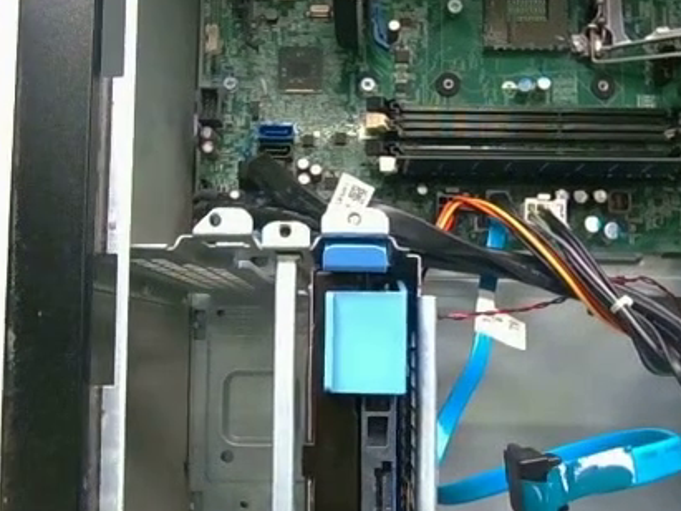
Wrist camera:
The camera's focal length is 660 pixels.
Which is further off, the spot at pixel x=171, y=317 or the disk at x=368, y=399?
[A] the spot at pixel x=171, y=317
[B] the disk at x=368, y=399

[A]

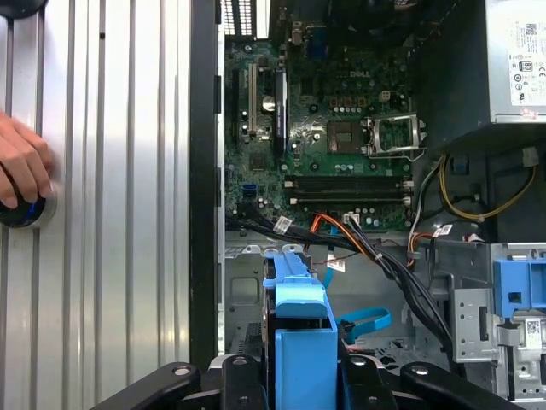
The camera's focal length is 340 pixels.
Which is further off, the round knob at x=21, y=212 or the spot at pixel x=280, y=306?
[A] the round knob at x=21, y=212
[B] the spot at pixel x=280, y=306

[A]

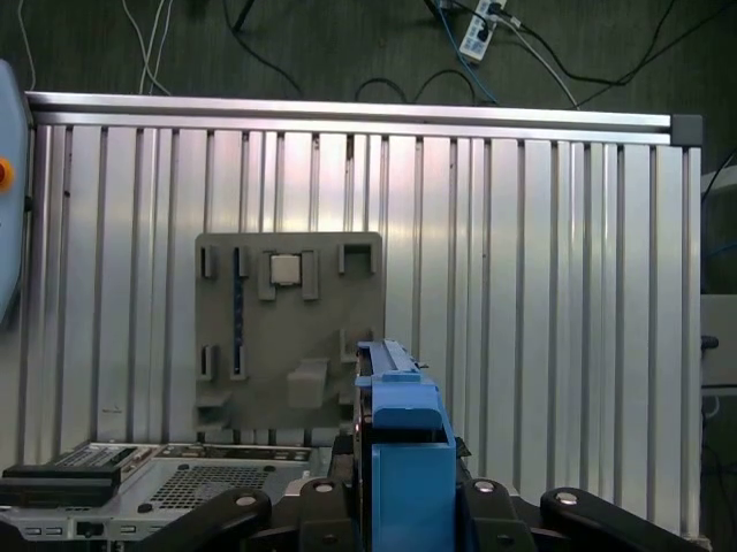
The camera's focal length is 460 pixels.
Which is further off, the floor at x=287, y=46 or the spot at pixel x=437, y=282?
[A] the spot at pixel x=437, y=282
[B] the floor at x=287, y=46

[B]

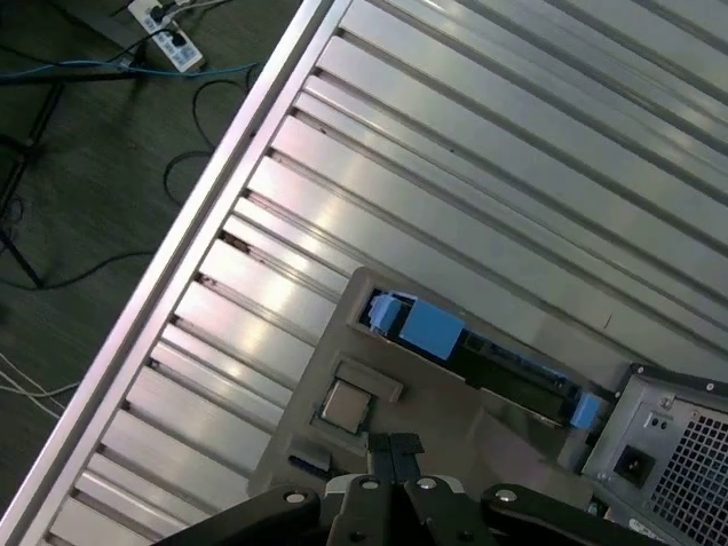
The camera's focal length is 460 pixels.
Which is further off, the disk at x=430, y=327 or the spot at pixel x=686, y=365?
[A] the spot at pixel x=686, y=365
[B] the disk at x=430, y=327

[A]

